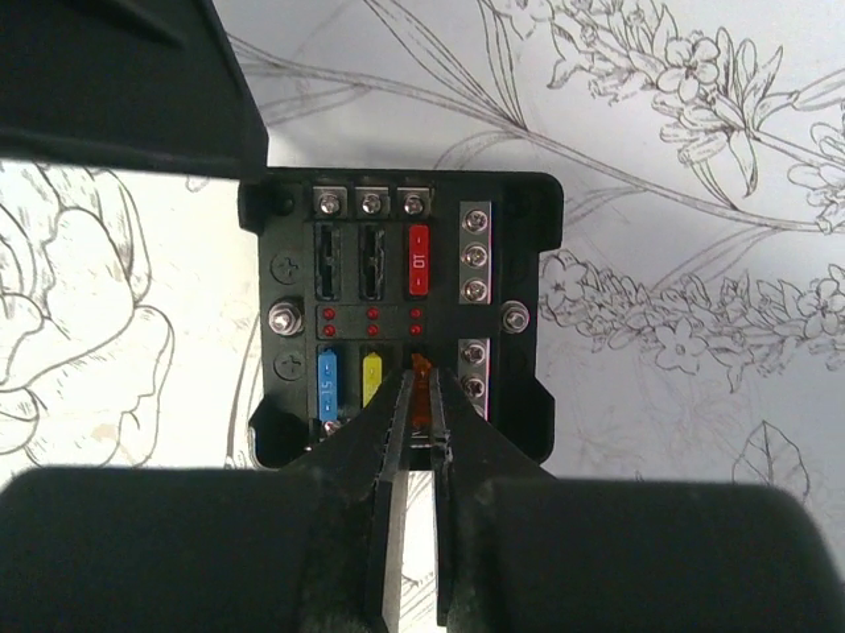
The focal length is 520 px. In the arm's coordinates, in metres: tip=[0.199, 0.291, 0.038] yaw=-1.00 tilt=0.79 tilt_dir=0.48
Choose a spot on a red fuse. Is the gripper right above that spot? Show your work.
Red fuse: pixel (417, 263)
Spot straight below the gripper: (402, 362)
Error right in the image ≈ 0.004 m
Error up in the image ≈ 0.034 m
Image right, in the arm's axes = (cos(yaw), sin(yaw)) = (cos(-1.00), sin(-1.00)) = (0.540, -0.841)
Image up, in the arm's axes = (-sin(yaw), cos(yaw)) = (0.841, 0.540)
Move = error right * image right + error up * image up = 0.004 * (0.540, -0.841) + 0.034 * (0.841, 0.540) = (0.031, 0.015) m
New position = tip + move = (0.199, 0.291) + (0.031, 0.015) = (0.230, 0.306) m
Distance to move = sqrt(0.031^2 + 0.015^2) = 0.034 m
Lined up (within 0.02 m)? 0.034 >= 0.02, so no
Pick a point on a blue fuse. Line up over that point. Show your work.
Blue fuse: pixel (326, 381)
Spot straight below the gripper: (402, 362)
Error right in the image ≈ -0.022 m
Error up in the image ≈ 0.000 m
Image right, in the arm's axes = (cos(yaw), sin(yaw)) = (cos(-1.00), sin(-1.00)) = (0.540, -0.841)
Image up, in the arm's axes = (-sin(yaw), cos(yaw)) = (0.841, 0.540)
Move = error right * image right + error up * image up = -0.022 * (0.540, -0.841) + 0.000 * (0.841, 0.540) = (-0.012, 0.019) m
New position = tip + move = (0.199, 0.291) + (-0.012, 0.019) = (0.187, 0.310) m
Distance to move = sqrt((-0.012)^2 + 0.019^2) = 0.022 m
Already lined up (within 0.02 m)? 0.022 >= 0.02, so no
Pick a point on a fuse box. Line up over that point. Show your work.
Fuse box: pixel (530, 224)
Spot straight below the gripper: (402, 362)
Error right in the image ≈ 0.038 m
Error up in the image ≈ 0.046 m
Image right, in the arm's axes = (cos(yaw), sin(yaw)) = (cos(-1.00), sin(-1.00)) = (0.540, -0.841)
Image up, in the arm's axes = (-sin(yaw), cos(yaw)) = (0.841, 0.540)
Move = error right * image right + error up * image up = 0.038 * (0.540, -0.841) + 0.046 * (0.841, 0.540) = (0.059, -0.007) m
New position = tip + move = (0.199, 0.291) + (0.059, -0.007) = (0.258, 0.284) m
Distance to move = sqrt(0.059^2 + (-0.007)^2) = 0.059 m
Already lined up (within 0.02 m)? 0.059 >= 0.02, so no
